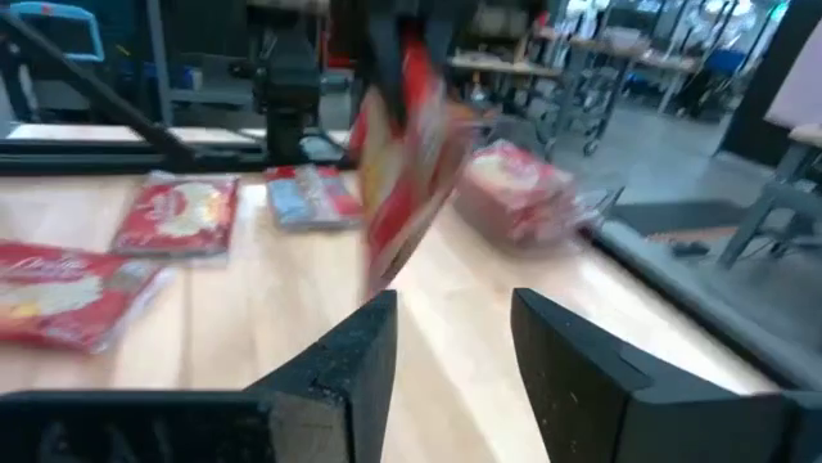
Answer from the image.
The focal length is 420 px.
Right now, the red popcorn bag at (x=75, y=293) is 35.4 centimetres from the gripper tips.
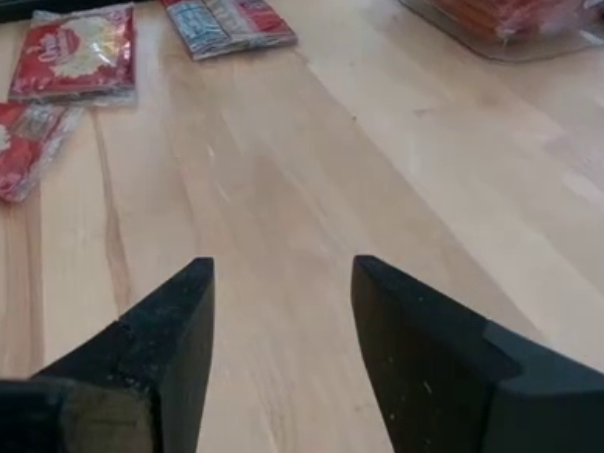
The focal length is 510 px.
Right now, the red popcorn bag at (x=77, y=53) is 40.1 centimetres from the gripper tips.
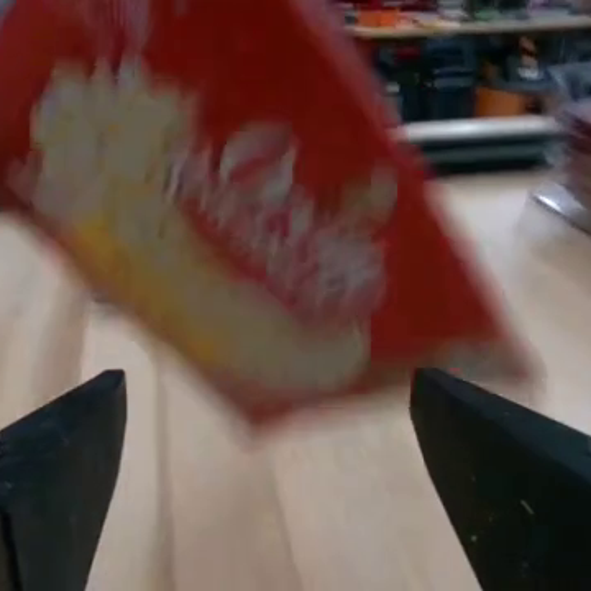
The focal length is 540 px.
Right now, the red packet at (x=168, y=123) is 6.6 centimetres from the gripper tips.
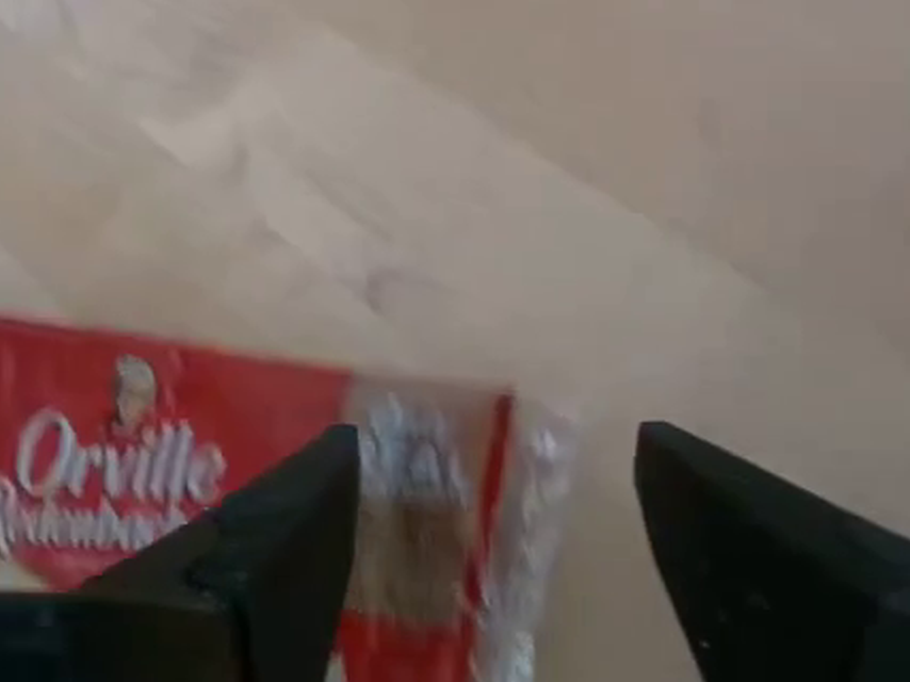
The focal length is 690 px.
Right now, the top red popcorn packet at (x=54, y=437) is 9.6 centimetres from the gripper tips.
